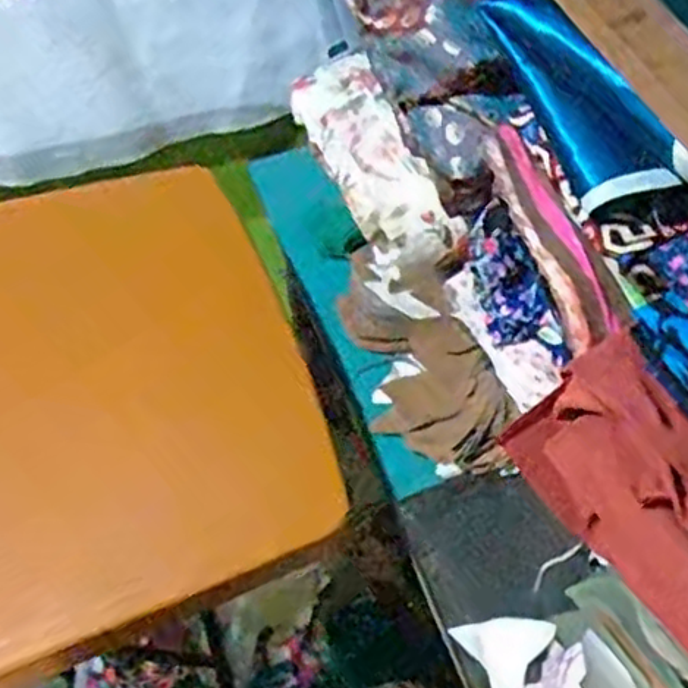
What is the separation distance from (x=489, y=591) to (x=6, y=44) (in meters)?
0.748

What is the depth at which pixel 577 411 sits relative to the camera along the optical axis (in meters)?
0.468

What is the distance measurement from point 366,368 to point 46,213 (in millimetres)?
369

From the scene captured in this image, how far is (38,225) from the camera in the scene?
3.208ft

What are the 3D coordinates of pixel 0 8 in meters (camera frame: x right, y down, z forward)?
(-0.335, -0.334, 0.921)

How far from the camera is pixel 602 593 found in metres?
0.707

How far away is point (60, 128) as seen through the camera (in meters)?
1.101

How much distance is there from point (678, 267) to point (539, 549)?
0.411 m

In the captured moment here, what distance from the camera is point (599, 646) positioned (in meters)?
0.694

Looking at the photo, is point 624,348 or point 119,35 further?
point 119,35

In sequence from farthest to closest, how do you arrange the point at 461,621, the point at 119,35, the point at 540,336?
the point at 119,35 → the point at 461,621 → the point at 540,336

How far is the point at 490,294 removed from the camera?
0.606 m

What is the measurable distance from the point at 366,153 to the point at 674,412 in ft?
1.084

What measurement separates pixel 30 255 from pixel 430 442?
19.45 inches

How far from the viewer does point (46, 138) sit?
3.655ft

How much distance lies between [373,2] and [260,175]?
0.529 meters

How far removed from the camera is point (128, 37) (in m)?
1.015

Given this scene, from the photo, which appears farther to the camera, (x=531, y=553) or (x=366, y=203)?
(x=531, y=553)

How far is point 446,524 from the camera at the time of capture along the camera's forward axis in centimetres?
79.3

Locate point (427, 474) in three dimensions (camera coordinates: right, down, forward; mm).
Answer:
(82, 126, 833)

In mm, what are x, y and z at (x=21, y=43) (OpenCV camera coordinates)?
(-332, -316, 970)

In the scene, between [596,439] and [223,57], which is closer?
[596,439]

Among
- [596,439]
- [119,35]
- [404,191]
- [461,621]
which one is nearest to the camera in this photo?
[596,439]
